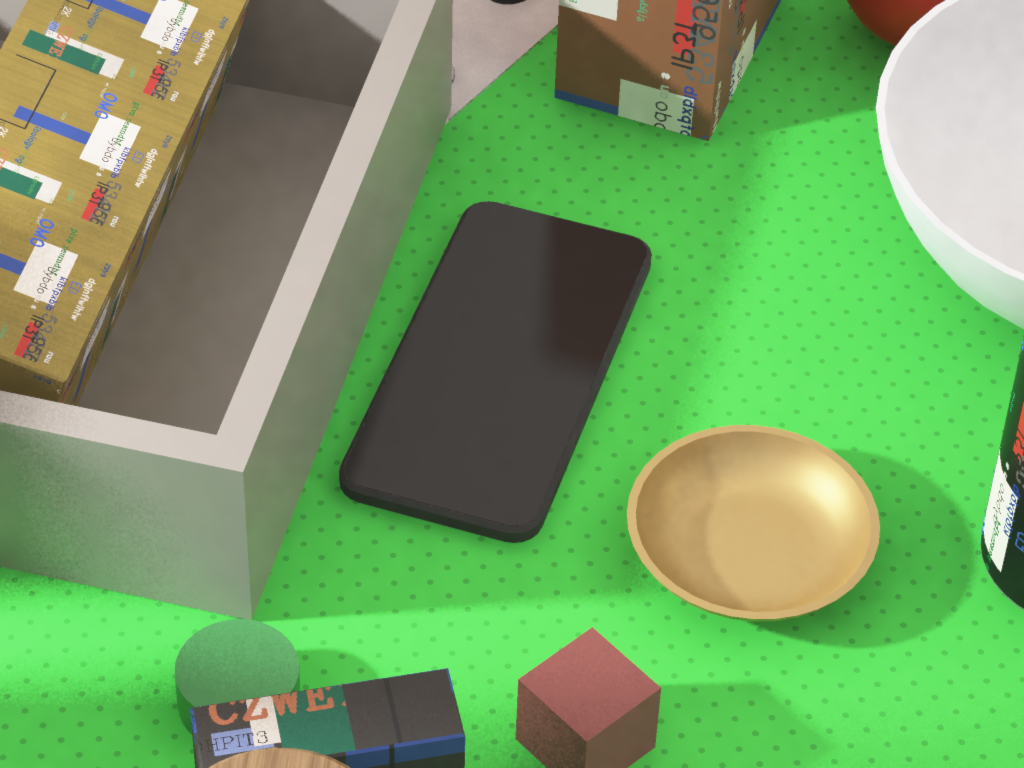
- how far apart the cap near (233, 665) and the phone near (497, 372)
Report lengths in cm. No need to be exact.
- Looks like 16 cm.
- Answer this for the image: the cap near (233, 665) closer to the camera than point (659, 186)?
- yes
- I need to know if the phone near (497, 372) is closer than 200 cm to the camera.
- yes
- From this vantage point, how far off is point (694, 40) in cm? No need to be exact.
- Roughly 114 cm from the viewpoint.
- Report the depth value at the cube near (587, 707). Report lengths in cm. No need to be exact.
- The cube near (587, 707) sits about 96 cm away.
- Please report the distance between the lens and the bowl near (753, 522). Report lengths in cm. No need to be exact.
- About 105 cm.
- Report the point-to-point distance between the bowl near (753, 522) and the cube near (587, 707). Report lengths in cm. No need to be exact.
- That's roughly 12 cm.
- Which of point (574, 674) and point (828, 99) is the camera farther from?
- My answer is point (828, 99).
